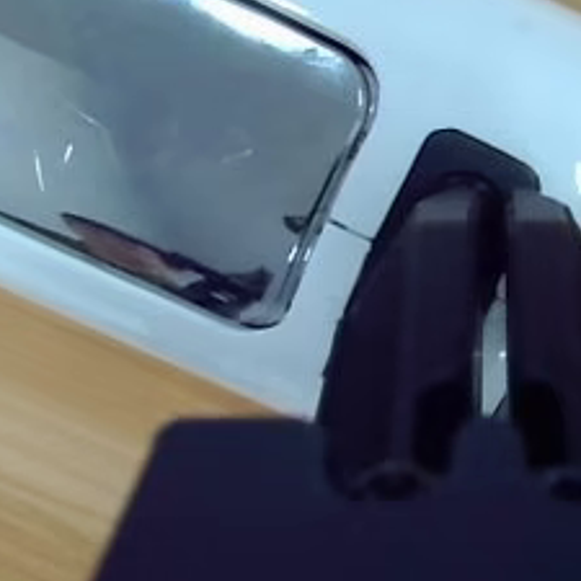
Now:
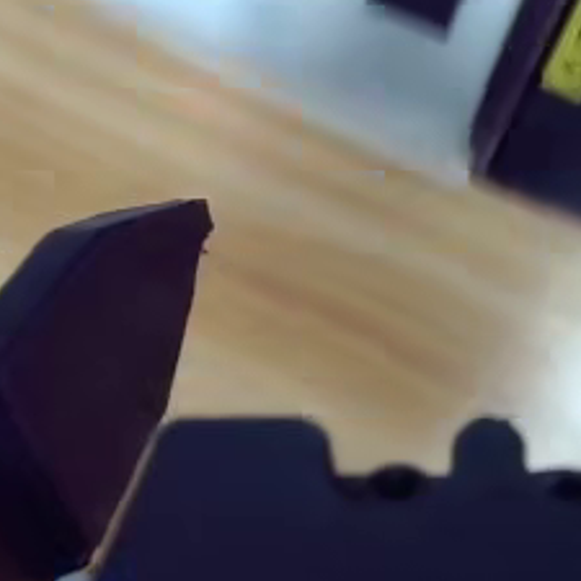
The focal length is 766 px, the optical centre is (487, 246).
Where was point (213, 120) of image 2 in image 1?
hidden
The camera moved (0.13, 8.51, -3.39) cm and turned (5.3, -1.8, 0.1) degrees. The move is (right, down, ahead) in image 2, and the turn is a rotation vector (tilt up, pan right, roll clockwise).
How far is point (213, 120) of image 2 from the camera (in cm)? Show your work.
In image 1: hidden, so can't triangulate
Estimated depth ≈ 38.3 cm
